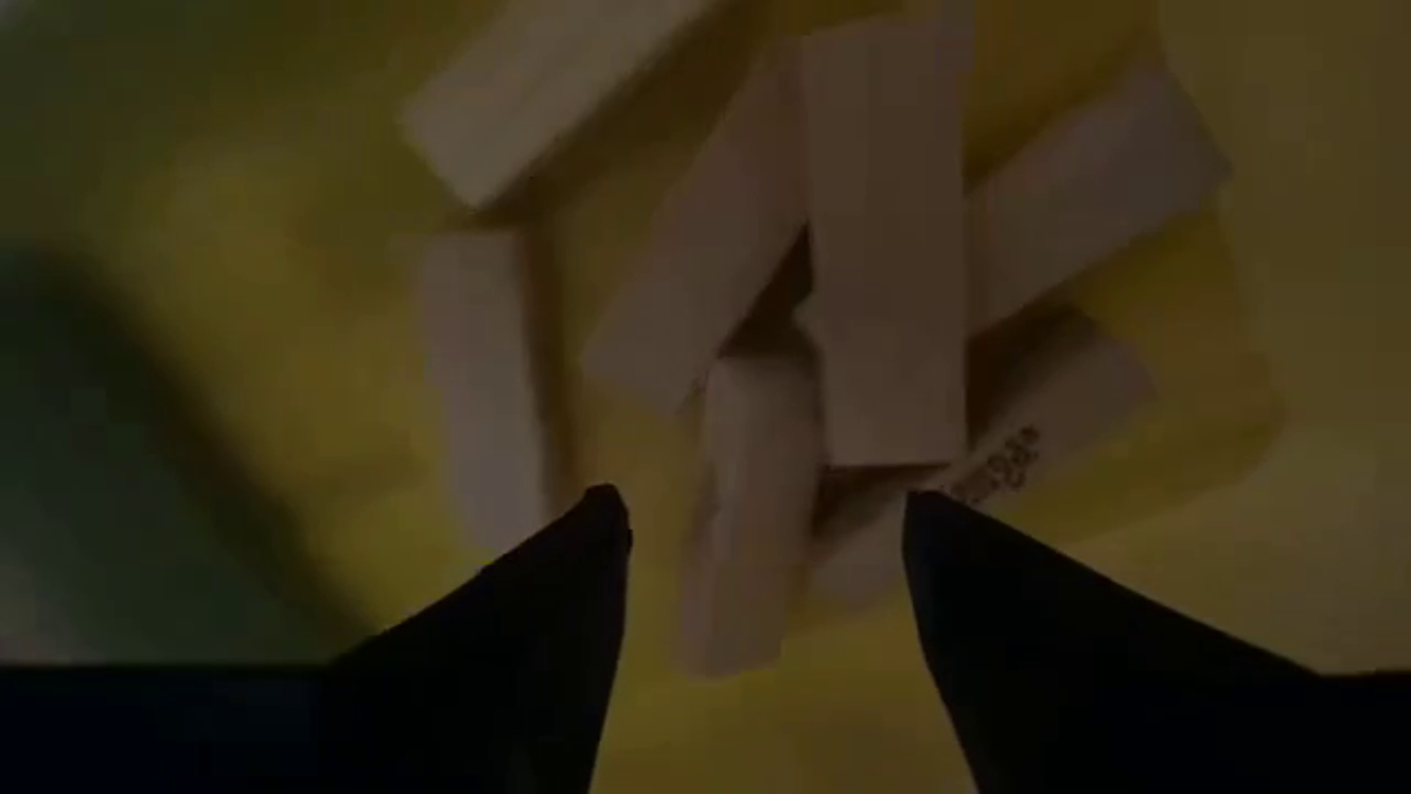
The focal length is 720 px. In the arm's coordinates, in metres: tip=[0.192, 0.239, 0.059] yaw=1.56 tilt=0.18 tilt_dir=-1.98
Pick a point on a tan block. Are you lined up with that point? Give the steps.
Tan block: pixel (761, 431)
Where the gripper would land: (790, 450)
Gap right in the image ≈ -0.006 m
Gap up in the image ≈ 0.005 m
Image right, in the arm's axes = (cos(yaw), sin(yaw)) = (cos(1.56), sin(1.56)) = (0.011, 1.000)
Image up, in the arm's axes = (-sin(yaw), cos(yaw)) = (-1.000, 0.011)
Move = gap right × image right + gap up × image up = -0.006 × (0.011, 1.000) + 0.005 × (-1.000, 0.011) = (-0.005, -0.006) m
New position = tip + move = (0.192, 0.239) + (-0.005, -0.006) = (0.187, 0.233) m
Distance to move = √((-0.005)² + (-0.006)²) = 0.008 m
Lined up (within 0.02 m)? 0.008 < 0.02, so yes
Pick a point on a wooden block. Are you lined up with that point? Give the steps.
Wooden block: pixel (728, 223)
Where the gripper would land: (790, 450)
Gap right in the image ≈ -0.012 m
Gap up in the image ≈ 0.045 m
Image right, in the arm's axes = (cos(yaw), sin(yaw)) = (cos(1.56), sin(1.56)) = (0.011, 1.000)
Image up, in the arm's axes = (-sin(yaw), cos(yaw)) = (-1.000, 0.011)
Move = gap right × image right + gap up × image up = -0.012 × (0.011, 1.000) + 0.045 × (-1.000, 0.011) = (-0.045, -0.012) m
New position = tip + move = (0.192, 0.239) + (-0.045, -0.012) = (0.147, 0.227) m
Distance to move = √((-0.045)² + (-0.012)²) = 0.047 m
Lined up (within 0.02 m)? 0.047 ≥ 0.02, so no
